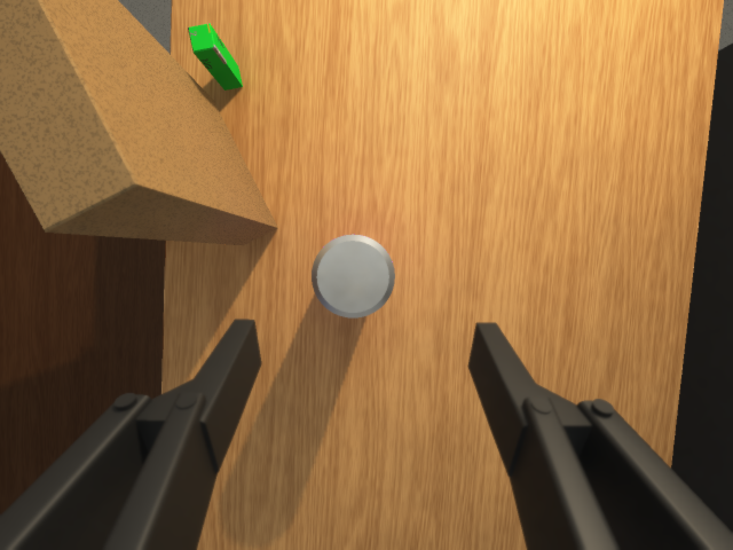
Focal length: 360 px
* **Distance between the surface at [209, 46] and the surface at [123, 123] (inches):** 7
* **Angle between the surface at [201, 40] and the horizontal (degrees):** 0
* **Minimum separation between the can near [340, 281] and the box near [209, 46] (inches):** 7
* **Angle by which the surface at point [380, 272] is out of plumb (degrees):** 90
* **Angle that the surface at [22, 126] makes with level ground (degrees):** 0
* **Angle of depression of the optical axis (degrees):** 86
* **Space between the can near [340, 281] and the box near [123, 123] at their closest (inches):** 2
